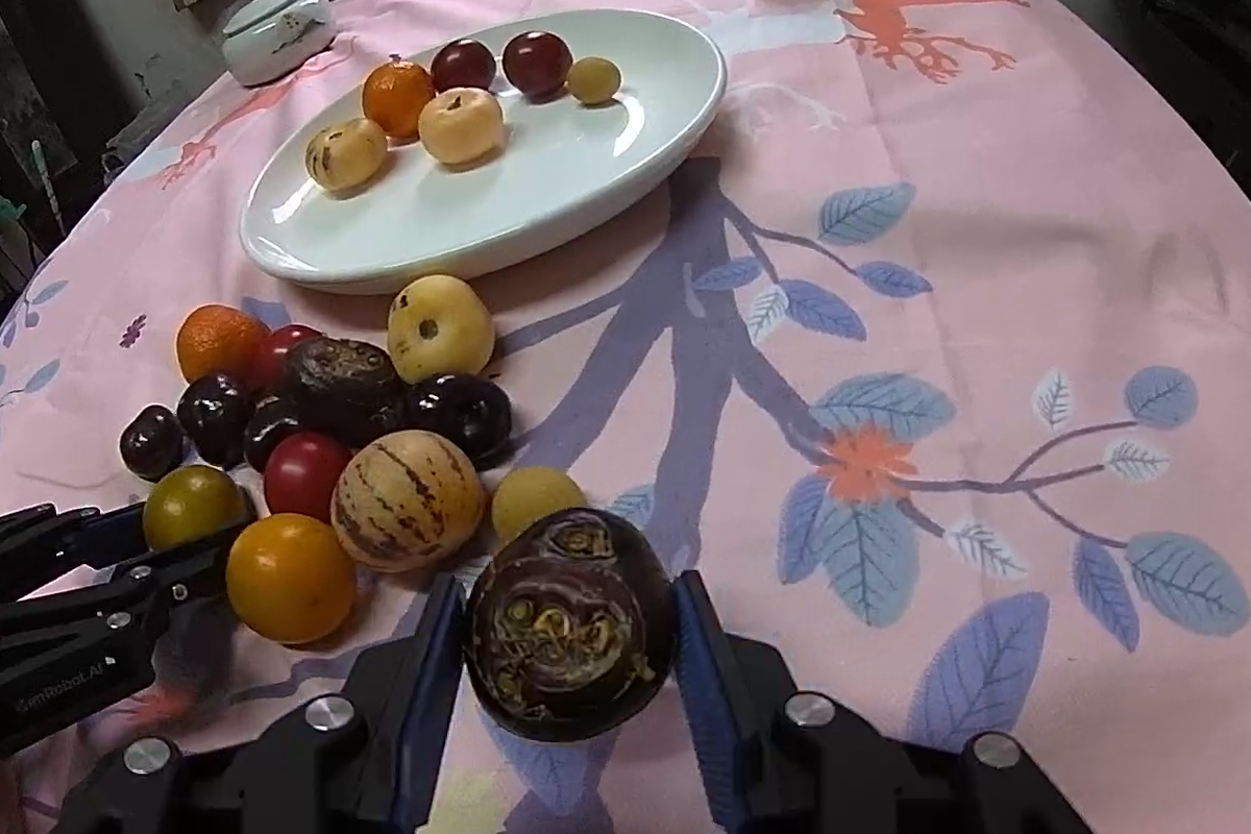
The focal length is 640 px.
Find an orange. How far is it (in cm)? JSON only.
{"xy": [288, 564], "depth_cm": 16.0}
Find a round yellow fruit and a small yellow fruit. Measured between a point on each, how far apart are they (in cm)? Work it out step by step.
Round yellow fruit: at (410, 497), depth ≈ 16.1 cm
Small yellow fruit: at (531, 493), depth ≈ 16.3 cm
Difference in the image plane ≈ 3.1 cm
Depth difference = 16.3 - 16.1 = 0.2 cm
Straight-line distance = √(difference in the image plane² + depth difference²) = √(3.1² + 0.2²) = 3.1 cm
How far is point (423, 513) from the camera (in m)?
0.162
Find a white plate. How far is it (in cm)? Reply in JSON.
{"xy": [571, 164], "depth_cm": 28.1}
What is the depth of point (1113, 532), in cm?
12.4
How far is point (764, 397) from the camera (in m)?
0.188
